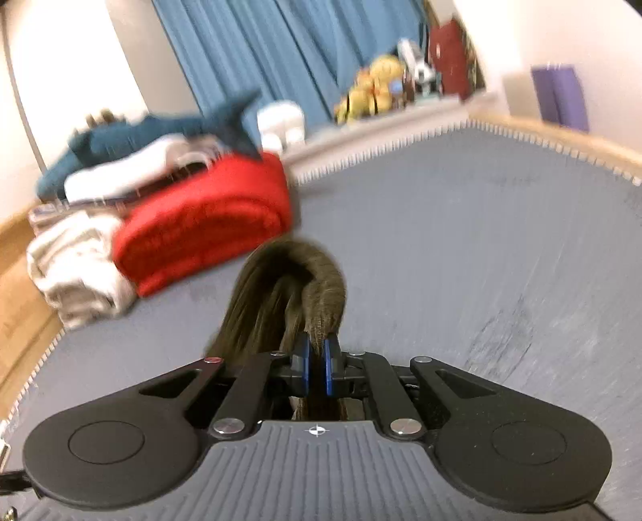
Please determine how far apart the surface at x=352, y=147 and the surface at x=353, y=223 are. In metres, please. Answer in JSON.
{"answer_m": 0.611}
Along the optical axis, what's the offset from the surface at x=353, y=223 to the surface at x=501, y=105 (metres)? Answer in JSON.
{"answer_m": 0.268}
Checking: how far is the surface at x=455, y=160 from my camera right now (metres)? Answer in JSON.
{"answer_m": 0.829}
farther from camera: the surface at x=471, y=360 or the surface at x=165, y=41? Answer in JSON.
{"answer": "surface at x=165, y=41"}
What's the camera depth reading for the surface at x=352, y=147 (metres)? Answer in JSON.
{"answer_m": 1.199}
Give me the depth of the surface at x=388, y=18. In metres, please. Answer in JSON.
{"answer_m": 1.328}
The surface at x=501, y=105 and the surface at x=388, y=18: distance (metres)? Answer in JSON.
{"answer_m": 0.965}
